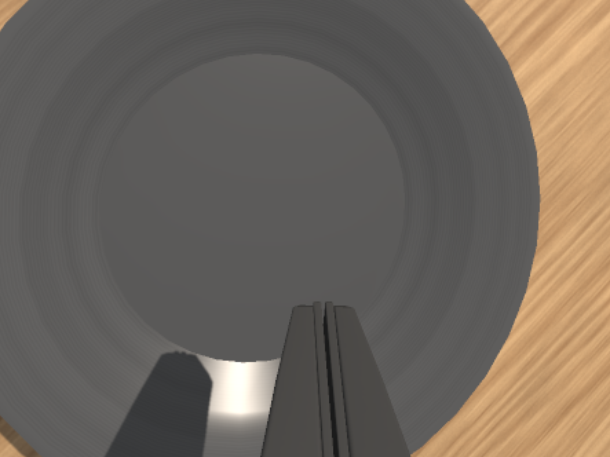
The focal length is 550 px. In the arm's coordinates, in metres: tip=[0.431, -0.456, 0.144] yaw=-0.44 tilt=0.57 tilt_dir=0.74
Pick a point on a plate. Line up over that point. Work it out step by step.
Plate: at (229, 196)
Where the gripper would land: (258, 250)
Offset right in the image ≈ -0.009 m
Offset up in the image ≈ 0.018 m
Image right, in the arm's axes = (cos(yaw), sin(yaw)) = (cos(-0.44), sin(-0.44)) = (0.905, -0.426)
Image up, in the arm's axes = (-sin(yaw), cos(yaw)) = (0.426, 0.905)
Move = offset right · image right + offset up · image up = -0.009 · (0.905, -0.426) + 0.018 · (0.426, 0.905) = (0.000, 0.020) m
New position = tip + move = (0.431, -0.456) + (0.000, 0.020) = (0.431, -0.436) m
Distance to move = √(0.000² + 0.020²) = 0.02000 m
Lined up before the move (within 0.02 m)? 0.02000 ≥ 0.02, so no
